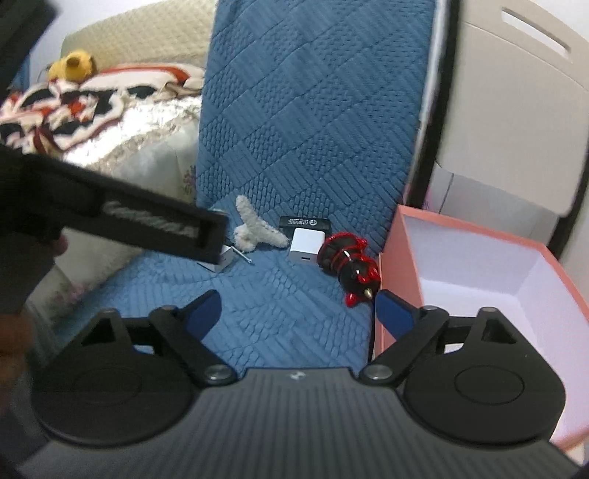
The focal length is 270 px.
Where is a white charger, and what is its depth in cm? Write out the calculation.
Location: (305, 245)
Opposite edges: (303, 263), (310, 229)
Apparent size = √((310 - 303)² + (263 - 229)²) = 35 px
Real size ≈ 5.8 cm
Depth = focal length · real size / apparent size = 270 · 5.8 / 35 = 44.7 cm
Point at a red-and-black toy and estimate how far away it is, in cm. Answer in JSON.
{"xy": [342, 258], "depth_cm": 36.1}
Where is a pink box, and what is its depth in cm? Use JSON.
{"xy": [459, 266], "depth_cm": 37.6}
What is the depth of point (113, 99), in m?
0.574
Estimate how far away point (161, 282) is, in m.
0.343
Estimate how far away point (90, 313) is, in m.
0.267
